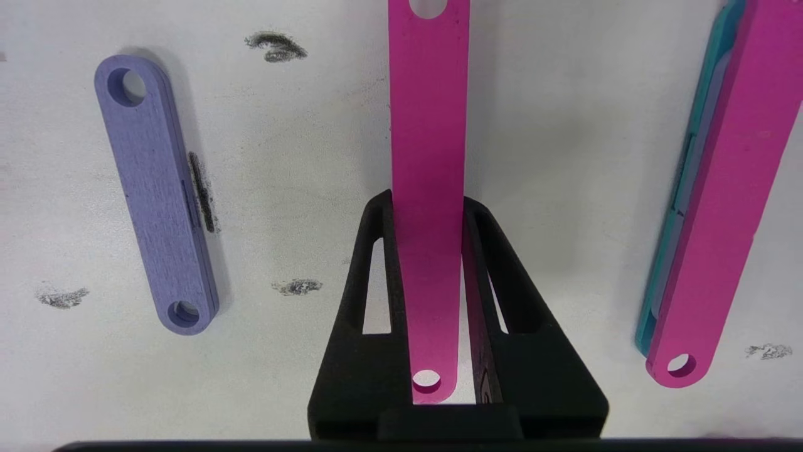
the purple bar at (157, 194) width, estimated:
2.0 centimeters
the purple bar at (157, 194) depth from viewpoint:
12.1 centimeters
